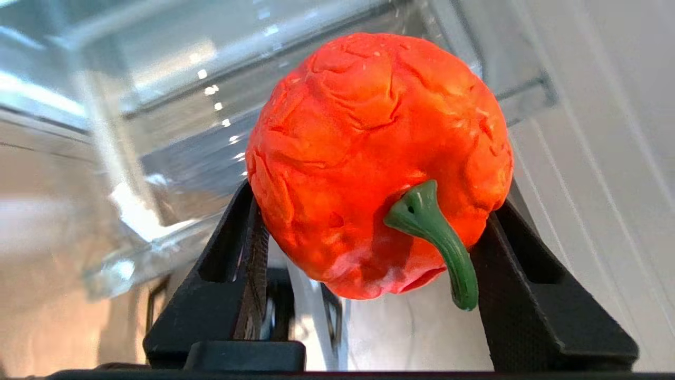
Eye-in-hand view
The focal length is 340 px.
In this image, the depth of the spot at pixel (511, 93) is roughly 419 mm.
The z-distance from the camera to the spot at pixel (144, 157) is 442 mm.
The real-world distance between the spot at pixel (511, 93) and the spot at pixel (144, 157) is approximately 476 mm.
